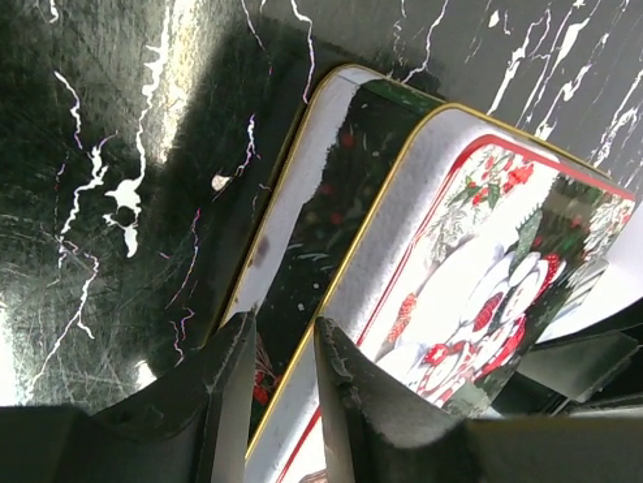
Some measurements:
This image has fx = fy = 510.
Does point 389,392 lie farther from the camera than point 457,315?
no
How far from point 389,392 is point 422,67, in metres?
roughly 0.147m
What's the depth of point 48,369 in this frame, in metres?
It's roughly 0.153m from the lens.
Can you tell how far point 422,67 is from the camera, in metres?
Maybe 0.199m.
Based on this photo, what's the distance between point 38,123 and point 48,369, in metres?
approx 0.081m
